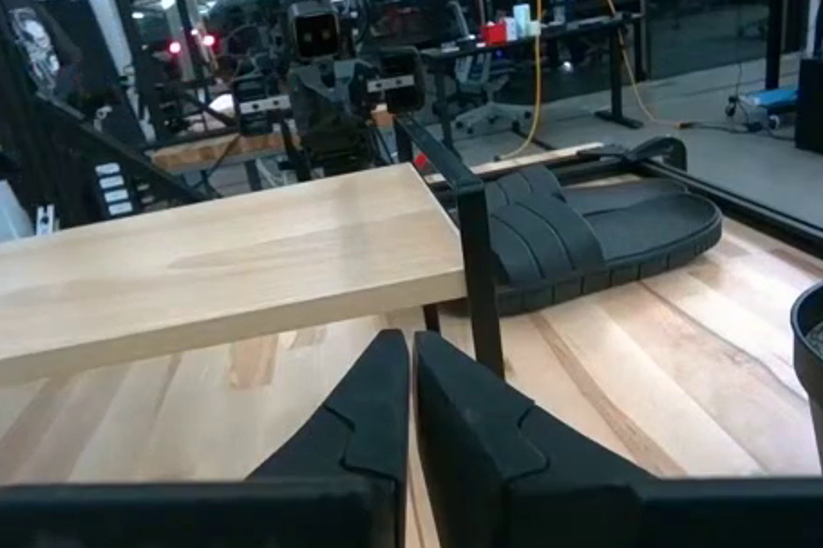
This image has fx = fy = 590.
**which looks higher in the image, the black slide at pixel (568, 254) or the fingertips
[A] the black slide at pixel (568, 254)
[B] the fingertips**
[A] the black slide at pixel (568, 254)

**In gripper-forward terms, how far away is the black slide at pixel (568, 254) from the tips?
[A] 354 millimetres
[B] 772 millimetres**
[A] 354 millimetres

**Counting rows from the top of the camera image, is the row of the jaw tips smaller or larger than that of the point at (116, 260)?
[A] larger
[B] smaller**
[A] larger

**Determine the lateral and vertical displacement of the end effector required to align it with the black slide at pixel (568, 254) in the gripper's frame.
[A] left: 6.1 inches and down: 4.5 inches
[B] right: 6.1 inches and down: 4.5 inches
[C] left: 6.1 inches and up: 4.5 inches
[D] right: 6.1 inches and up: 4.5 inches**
[B] right: 6.1 inches and down: 4.5 inches

